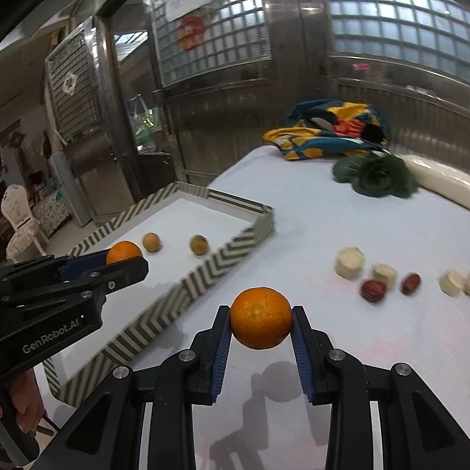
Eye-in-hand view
Which one would be bigger if you held them side by side, the dimpled round orange at (261, 320) or the bundled cloth at (346, 137)?
a) the bundled cloth
b) the dimpled round orange
a

Pick the dimpled round orange at (261, 320) as your reference: is the bundled cloth at (346, 137) to the left or to the right in the frame?
a) right
b) left
a

The bundled cloth at (346, 137) is staying where it is; to get the dimpled round orange at (261, 320) there, must it go farther from the camera or closer to it?
a) closer
b) farther
b

quick one: in the image, would the dimpled round orange at (261, 320) go down or up to get to the bundled cloth at (346, 137)?
a) up
b) down
a

